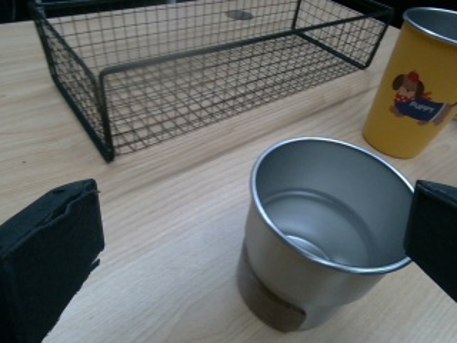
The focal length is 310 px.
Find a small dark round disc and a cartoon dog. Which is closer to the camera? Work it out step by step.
Small dark round disc: pixel (239, 15), depth ≈ 52.5 cm
Cartoon dog: pixel (420, 109), depth ≈ 25.5 cm
Comparison: 25.5 < 52.5
Answer: cartoon dog
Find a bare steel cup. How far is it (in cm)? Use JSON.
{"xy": [323, 229], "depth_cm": 19.8}
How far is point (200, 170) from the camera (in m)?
0.259
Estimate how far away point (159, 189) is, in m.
0.240
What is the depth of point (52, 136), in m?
0.268
